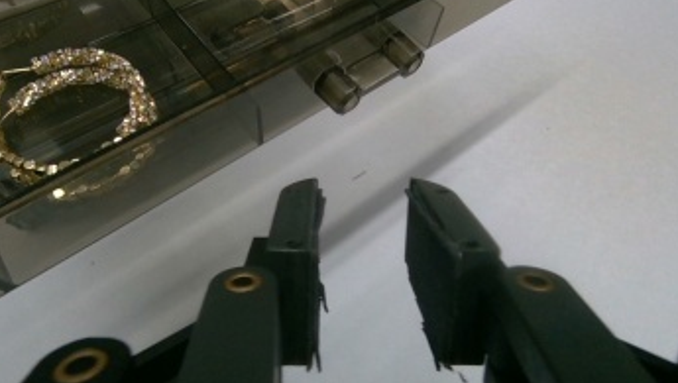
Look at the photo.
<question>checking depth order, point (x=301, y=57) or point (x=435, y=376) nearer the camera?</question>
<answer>point (x=301, y=57)</answer>
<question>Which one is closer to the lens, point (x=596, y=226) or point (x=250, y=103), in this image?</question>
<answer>point (x=250, y=103)</answer>
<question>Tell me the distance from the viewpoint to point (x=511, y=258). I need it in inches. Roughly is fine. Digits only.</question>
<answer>8</answer>
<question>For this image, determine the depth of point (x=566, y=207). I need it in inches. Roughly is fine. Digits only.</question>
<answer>8</answer>
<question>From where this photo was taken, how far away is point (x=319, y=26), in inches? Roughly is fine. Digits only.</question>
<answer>8</answer>
